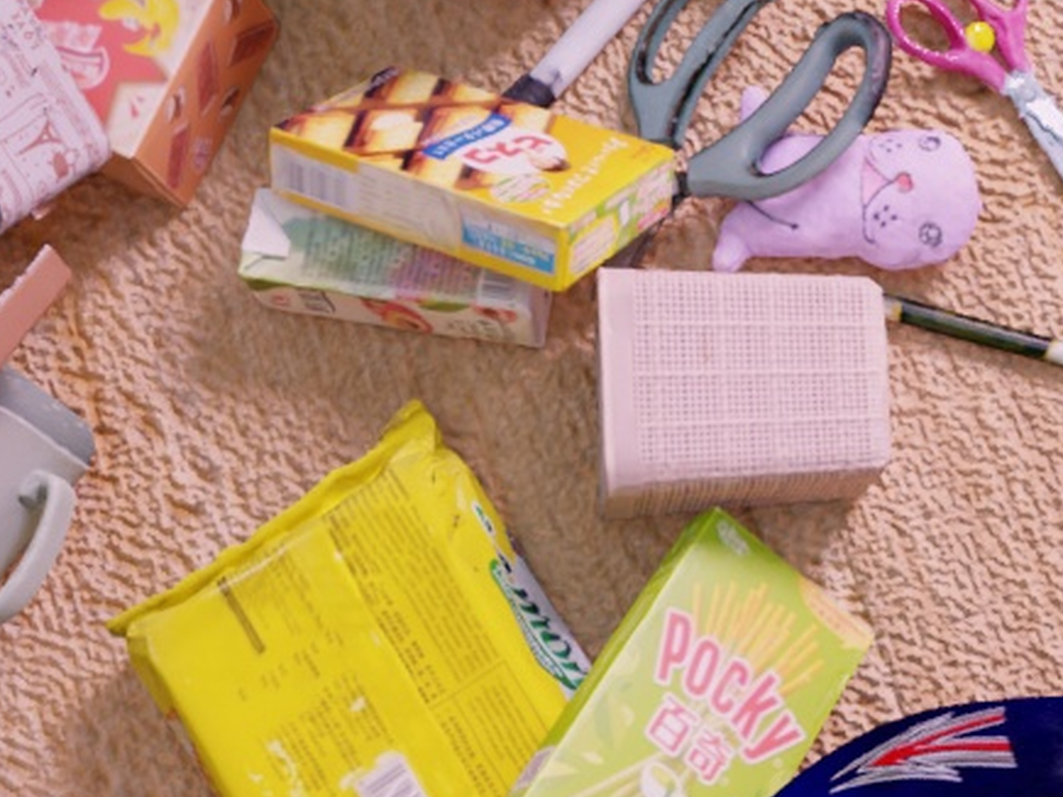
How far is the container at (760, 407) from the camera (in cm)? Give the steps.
Opposite edges: (597, 388), (889, 387)
Real size ≈ 11.5 cm
Apparent size = √((889 − 597)² + (388 − 387)²) = 292 px
Focal length ≈ 2240 px
Depth = focal length × real size ÷ apparent size = 2240 × 11.5 ÷ 292 = 88.2 cm
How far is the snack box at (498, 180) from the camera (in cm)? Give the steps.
Opposite edges: (283, 119), (646, 231)
Real size ≈ 15.2 cm
Apparent size = √((646 − 283)² + (231 − 119)²) = 380 px
Depth = focal length × real size ÷ apparent size = 2240 × 15.2 ÷ 380 = 89.6 cm
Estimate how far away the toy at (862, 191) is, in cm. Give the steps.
Opposite edges: (726, 215), (981, 212)
Real size ≈ 10.5 cm
Apparent size = √((981 − 726)² + (215 − 212)²) = 255 px
Depth = focal length × real size ÷ apparent size = 2240 × 10.5 ÷ 255 = 92.2 cm
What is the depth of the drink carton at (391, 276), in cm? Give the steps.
Opposite edges: (242, 235), (543, 345)
Real size ≈ 13.2 cm
Apparent size = √((543 − 242)² + (345 − 235)²) = 320 px
Depth = focal length × real size ÷ apparent size = 2240 × 13.2 ÷ 320 = 92.4 cm
